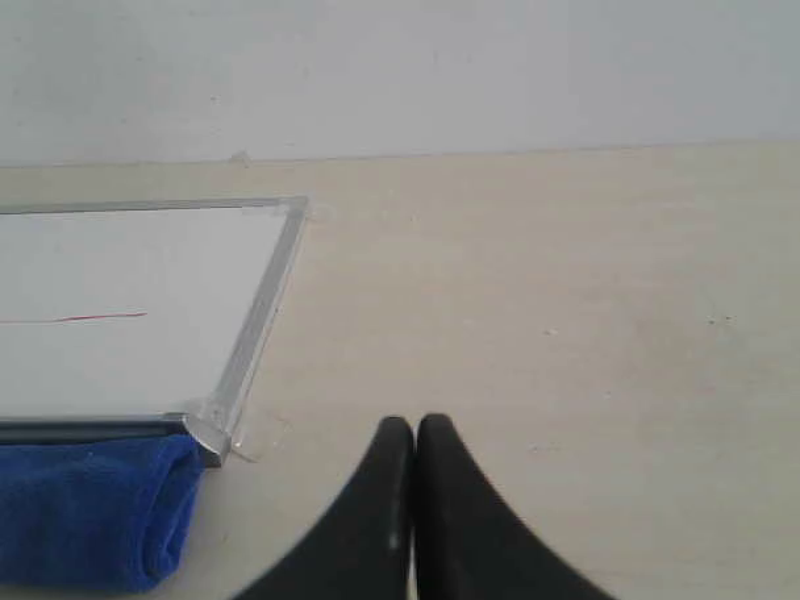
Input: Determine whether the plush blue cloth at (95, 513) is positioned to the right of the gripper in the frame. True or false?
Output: False
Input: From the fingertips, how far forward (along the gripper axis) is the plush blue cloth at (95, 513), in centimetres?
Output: 13.1 centimetres
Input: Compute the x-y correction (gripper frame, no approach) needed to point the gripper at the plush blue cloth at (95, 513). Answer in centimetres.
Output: Left: 13.7 centimetres, then down: 11.7 centimetres
